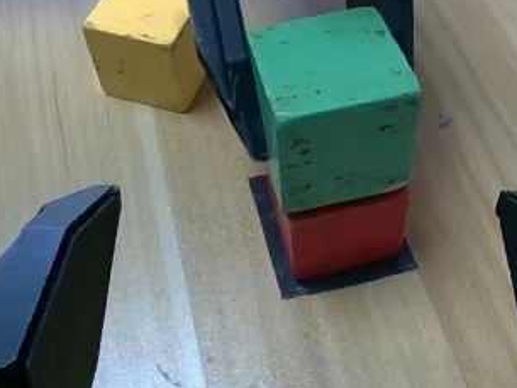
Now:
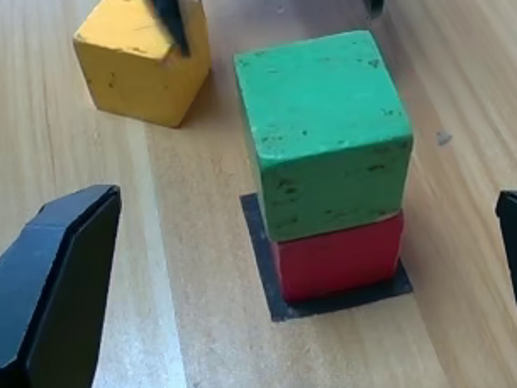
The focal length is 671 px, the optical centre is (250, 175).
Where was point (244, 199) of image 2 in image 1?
[253, 181]
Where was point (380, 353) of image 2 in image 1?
[387, 327]
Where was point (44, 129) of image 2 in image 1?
[55, 115]
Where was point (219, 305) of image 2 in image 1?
[230, 284]
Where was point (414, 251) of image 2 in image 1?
[418, 230]
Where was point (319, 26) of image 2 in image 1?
[322, 12]
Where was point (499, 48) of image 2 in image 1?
[499, 32]
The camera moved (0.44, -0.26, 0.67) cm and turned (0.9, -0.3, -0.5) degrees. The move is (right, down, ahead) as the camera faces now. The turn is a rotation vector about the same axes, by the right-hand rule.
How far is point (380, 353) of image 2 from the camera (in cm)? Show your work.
In image 1: (387, 327)
Lens distortion: small
Without the rotation = (387, 327) rotated by (-0.9, 0.3, 0.5) degrees = (390, 340)
Parallax in y = 340 − 353 = -13 px
Pixels from centre = 340 − 175 = 165 px
Depth = (focal length × move down − pixels from centre × move ahead) ÷ parallax = (671 × (-0.26) − 165 × 0.67) ÷ (-13) = (-174.46 − 110.55) ÷ (-13) = -285.01 ÷ (-13) = 21.9 cm
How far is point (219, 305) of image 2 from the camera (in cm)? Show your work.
In image 1: (230, 284)
Lens distortion: small
Without the rotation = (230, 284) rotated by (-0.9, 0.3, 0.5) degrees = (232, 295)
Parallax in x = 232 − 219 = 13 px
Pixels from centre = 232 − 250 = -18 px
Depth = (focal length × move right − pixels from centre × move ahead) ÷ parallax = (671 × 0.44 − (-18) × 0.67) ÷ 13 = (295.24 − (-12.06)) ÷ 13 = 307.3 ÷ 13 = 23.6 cm
